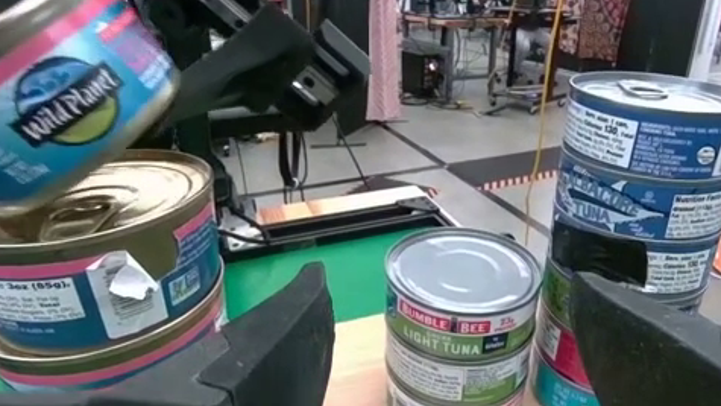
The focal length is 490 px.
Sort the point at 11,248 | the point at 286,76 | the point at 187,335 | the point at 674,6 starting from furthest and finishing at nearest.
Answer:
the point at 674,6
the point at 286,76
the point at 187,335
the point at 11,248

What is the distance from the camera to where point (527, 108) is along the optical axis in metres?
4.83

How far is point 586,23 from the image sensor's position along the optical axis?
5484mm

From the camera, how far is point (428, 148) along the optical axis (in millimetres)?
3776

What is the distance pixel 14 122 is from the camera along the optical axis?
0.14m

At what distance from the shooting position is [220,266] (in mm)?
209

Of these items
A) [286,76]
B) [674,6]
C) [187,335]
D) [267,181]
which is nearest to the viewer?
[187,335]

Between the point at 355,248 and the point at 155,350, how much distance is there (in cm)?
61.3

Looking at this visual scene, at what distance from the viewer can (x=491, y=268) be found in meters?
0.26

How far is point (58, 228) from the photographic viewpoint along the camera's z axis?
0.16 meters

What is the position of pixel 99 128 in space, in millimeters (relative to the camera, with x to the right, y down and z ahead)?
(-73, -21, 146)

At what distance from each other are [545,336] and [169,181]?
21.3 centimetres

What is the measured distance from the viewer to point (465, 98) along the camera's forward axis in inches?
205.15

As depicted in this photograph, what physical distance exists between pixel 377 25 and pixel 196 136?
332.1cm

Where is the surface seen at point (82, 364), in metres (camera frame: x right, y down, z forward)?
(-0.090, 0.052, 0.169)

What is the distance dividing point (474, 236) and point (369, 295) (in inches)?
15.84

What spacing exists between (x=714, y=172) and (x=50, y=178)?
0.806 ft

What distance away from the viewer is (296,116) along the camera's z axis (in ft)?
0.90

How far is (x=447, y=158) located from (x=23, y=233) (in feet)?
11.46

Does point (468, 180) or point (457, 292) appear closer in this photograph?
point (457, 292)

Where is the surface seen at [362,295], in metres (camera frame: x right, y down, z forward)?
(0.004, 0.126, 0.674)

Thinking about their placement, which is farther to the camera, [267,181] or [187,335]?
[267,181]

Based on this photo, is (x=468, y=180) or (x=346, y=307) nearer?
(x=346, y=307)
